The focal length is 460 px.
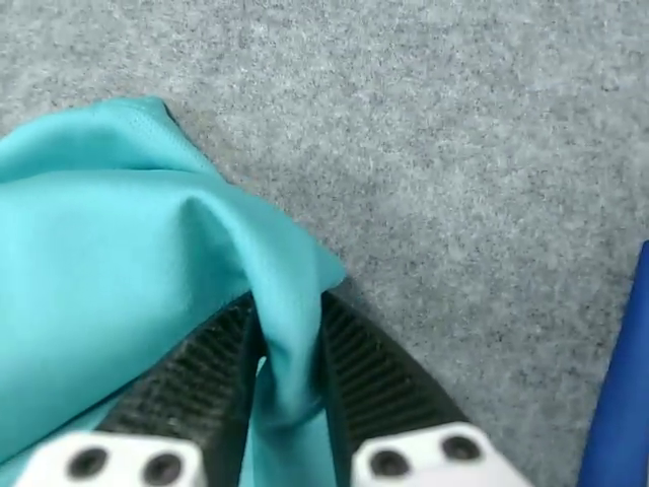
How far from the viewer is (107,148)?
0.142 m

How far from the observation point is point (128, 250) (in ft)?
0.432

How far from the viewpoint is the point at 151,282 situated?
0.434ft

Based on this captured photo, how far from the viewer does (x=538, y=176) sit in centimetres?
15.0

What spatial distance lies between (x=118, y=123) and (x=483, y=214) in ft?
0.385

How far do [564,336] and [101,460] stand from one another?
0.129 metres

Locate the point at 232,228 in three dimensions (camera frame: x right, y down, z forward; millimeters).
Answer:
(-23, -2, 123)

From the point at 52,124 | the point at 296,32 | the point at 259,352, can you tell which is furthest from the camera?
the point at 296,32

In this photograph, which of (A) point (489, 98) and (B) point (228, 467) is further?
(A) point (489, 98)

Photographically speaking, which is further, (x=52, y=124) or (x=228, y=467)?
(x=52, y=124)

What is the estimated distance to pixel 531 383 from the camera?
0.140 meters

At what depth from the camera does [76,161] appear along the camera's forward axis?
0.471ft

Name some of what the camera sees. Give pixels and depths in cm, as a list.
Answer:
- teal shirt (123, 245): 13.2 cm
- table (456, 152): 15.4 cm

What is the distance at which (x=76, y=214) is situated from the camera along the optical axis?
13.3cm

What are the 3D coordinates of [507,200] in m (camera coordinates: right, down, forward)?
(0.061, -0.012, 0.150)

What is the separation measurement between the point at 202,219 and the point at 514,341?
10.1cm

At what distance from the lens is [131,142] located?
0.141m

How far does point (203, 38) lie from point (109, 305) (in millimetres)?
101
